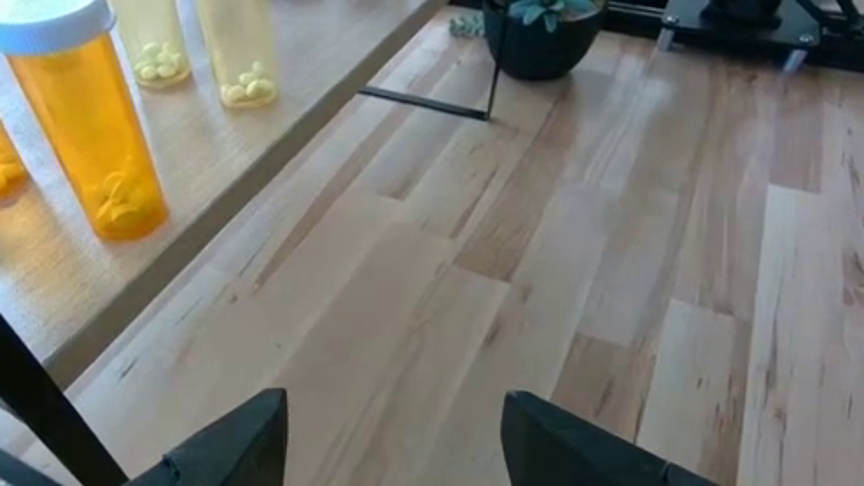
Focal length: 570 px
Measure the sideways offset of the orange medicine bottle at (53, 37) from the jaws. left by 3.2 inches
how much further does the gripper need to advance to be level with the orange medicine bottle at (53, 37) roughly 2.0 inches
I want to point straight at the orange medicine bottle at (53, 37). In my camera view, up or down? up
